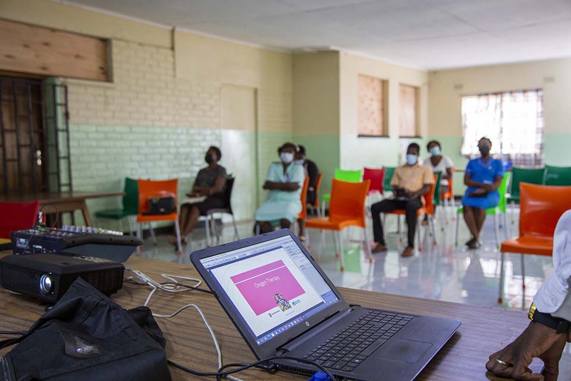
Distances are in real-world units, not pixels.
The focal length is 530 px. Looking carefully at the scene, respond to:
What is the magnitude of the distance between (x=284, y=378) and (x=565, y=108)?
1071cm

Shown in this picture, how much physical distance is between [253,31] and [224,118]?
4.48ft

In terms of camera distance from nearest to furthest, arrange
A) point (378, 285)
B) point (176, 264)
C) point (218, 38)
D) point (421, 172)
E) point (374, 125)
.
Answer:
point (176, 264) → point (378, 285) → point (421, 172) → point (218, 38) → point (374, 125)

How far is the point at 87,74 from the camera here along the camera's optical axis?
20.6 feet

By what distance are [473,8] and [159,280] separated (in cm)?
582

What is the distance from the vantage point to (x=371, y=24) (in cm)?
707

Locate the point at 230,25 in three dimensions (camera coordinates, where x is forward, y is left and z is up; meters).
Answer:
(7.01, 0.73, 2.18)

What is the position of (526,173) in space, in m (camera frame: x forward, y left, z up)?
(6.45, -2.92, 0.21)

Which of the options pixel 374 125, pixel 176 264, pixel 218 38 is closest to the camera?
pixel 176 264

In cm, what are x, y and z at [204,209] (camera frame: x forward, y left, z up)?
(613, 93, -22)

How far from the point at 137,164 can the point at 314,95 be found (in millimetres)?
3487

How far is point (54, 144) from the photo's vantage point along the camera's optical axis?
6055 mm

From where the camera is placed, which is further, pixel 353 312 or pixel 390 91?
pixel 390 91

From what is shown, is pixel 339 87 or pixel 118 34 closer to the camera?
pixel 118 34

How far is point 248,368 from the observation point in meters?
1.04

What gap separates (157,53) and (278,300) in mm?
6356

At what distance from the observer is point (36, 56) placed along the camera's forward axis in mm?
5738

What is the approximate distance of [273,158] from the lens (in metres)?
8.95

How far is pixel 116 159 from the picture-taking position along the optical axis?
6598 millimetres

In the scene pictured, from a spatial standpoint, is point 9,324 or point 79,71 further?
point 79,71

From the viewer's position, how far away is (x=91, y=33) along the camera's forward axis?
6160 millimetres

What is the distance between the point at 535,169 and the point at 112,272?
19.9 feet

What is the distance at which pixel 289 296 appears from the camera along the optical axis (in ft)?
4.01
